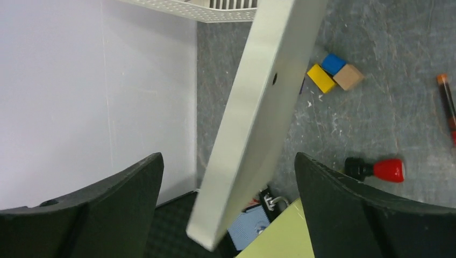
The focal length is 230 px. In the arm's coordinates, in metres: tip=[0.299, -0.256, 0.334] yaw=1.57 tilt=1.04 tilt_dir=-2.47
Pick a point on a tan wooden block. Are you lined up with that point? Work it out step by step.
Tan wooden block: at (349, 77)
Spot straight below the gripper: (375, 121)
Gap right in the picture ≈ -0.033 m
Gap up in the picture ≈ 0.069 m
Picture right, in the arm's axes = (cos(yaw), sin(yaw)) = (cos(1.57), sin(1.57)) = (0.001, 1.000)
Picture up, in the arm's axes = (-sin(yaw), cos(yaw)) = (-1.000, 0.001)
Move = gap right · picture right + gap up · picture up = -0.033 · (0.001, 1.000) + 0.069 · (-1.000, 0.001) = (-0.069, -0.033) m
Target = tip + move = (0.299, -0.256) + (-0.069, -0.033) = (0.230, -0.289) m
Distance to move = √((-0.069)² + (-0.033)²) = 0.076 m
Lined up (within 0.02 m)? 0.076 ≥ 0.02, so no
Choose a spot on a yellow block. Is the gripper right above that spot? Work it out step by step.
Yellow block: at (325, 83)
Spot straight below the gripper: (375, 121)
Gap right in the picture ≈ -0.077 m
Gap up in the picture ≈ 0.063 m
Picture right, in the arm's axes = (cos(yaw), sin(yaw)) = (cos(1.57), sin(1.57)) = (0.001, 1.000)
Picture up, in the arm's axes = (-sin(yaw), cos(yaw)) = (-1.000, 0.001)
Move = gap right · picture right + gap up · picture up = -0.077 · (0.001, 1.000) + 0.063 · (-1.000, 0.001) = (-0.063, -0.077) m
Target = tip + move = (0.299, -0.256) + (-0.063, -0.077) = (0.236, -0.333) m
Distance to move = √((-0.063)² + (-0.077)²) = 0.099 m
Lined up (within 0.02 m)? 0.099 ≥ 0.02, so no
